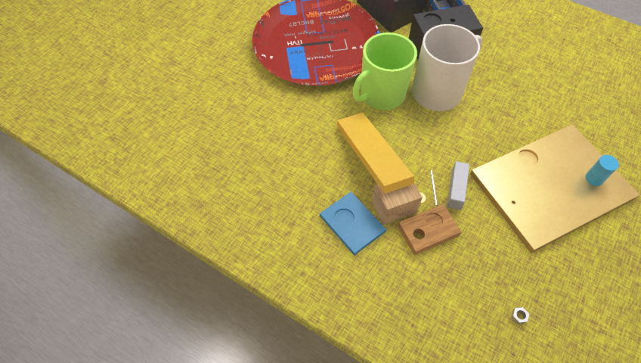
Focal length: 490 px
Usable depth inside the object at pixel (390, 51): 3.7 in
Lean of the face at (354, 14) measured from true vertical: 58 deg
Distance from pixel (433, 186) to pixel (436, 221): 2.6 in
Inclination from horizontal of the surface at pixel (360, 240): 0 deg
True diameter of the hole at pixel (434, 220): 1.0 in
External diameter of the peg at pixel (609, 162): 1.1 in
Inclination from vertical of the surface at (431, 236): 90 deg
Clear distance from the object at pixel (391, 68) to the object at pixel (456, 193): 5.9 in
